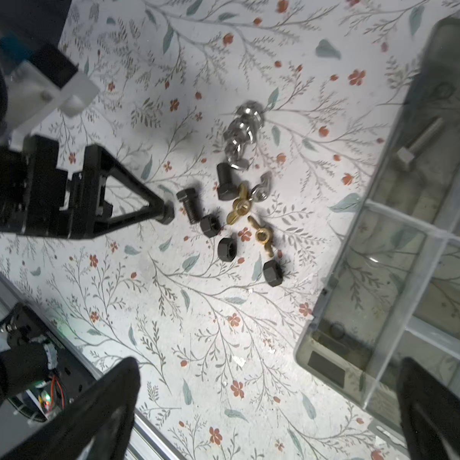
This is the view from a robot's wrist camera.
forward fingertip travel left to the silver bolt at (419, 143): 181 millimetres
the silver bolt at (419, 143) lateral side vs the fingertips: Right
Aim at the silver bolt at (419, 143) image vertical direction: Up
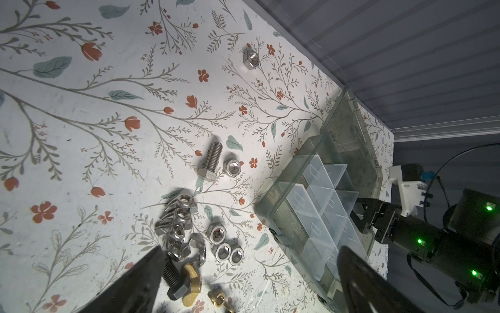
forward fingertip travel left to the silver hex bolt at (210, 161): 144 millimetres
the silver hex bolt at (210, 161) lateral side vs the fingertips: Left
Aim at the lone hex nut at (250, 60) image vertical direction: Up
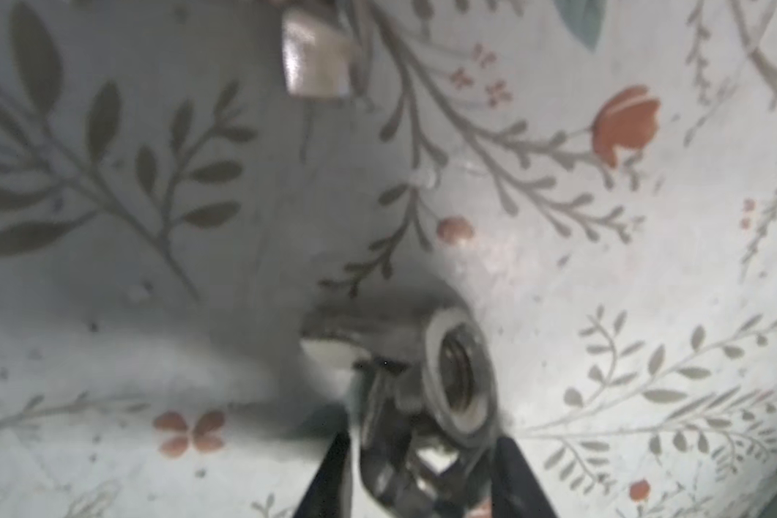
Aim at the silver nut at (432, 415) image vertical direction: Up
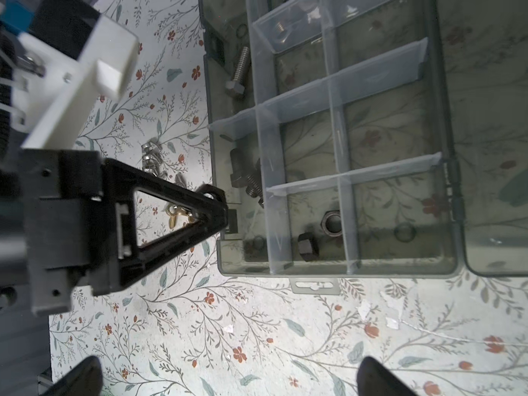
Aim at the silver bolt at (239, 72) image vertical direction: Up
